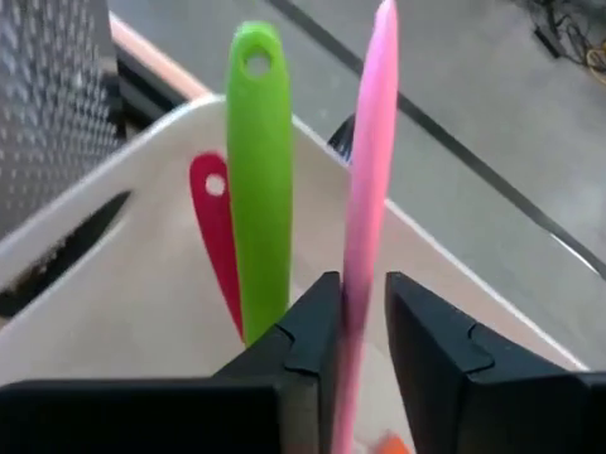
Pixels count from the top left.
1. Which sideways direction is away from the green handle at (260, 164) for the gripper, left or right?
right
2. To reach the pink utensil at (365, 151), does the green handle at (260, 164) need to go left or right, judging by the image?
right
3. To increase the distance from the pink utensil at (365, 151), which vertical direction in the image should the gripper take?
down
4. With a reach of 2.6 cm from the fingertips, would the gripper be able to touch the red handle at (217, 227) without moving the arm? Write 1 for yes and 0 for no.
0
5. Approaching the green handle at (260, 164): gripper up or down in frame?
up
